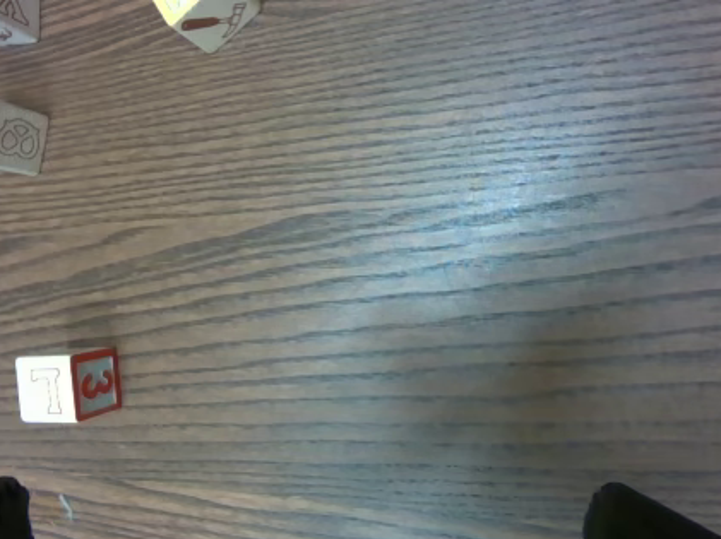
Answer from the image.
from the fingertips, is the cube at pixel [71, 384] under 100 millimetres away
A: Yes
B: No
B

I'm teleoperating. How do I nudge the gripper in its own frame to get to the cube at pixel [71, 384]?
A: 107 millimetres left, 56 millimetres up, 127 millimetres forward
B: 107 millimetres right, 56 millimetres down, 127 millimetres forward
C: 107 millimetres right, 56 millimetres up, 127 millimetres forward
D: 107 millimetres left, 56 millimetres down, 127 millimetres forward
D

